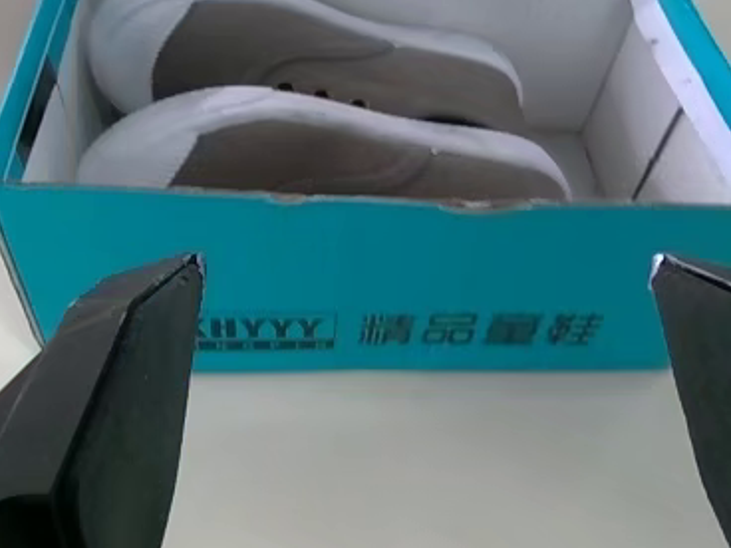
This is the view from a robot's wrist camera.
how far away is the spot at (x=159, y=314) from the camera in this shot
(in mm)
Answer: The spot at (x=159, y=314) sits about 84 mm away.
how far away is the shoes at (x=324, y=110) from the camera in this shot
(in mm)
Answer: The shoes at (x=324, y=110) sits about 209 mm away.
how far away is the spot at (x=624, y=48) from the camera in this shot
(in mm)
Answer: The spot at (x=624, y=48) sits about 278 mm away.
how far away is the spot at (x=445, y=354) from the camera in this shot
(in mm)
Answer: The spot at (x=445, y=354) sits about 235 mm away.
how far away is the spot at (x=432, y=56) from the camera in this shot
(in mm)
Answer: The spot at (x=432, y=56) sits about 251 mm away.
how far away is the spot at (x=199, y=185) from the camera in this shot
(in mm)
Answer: The spot at (x=199, y=185) sits about 214 mm away.
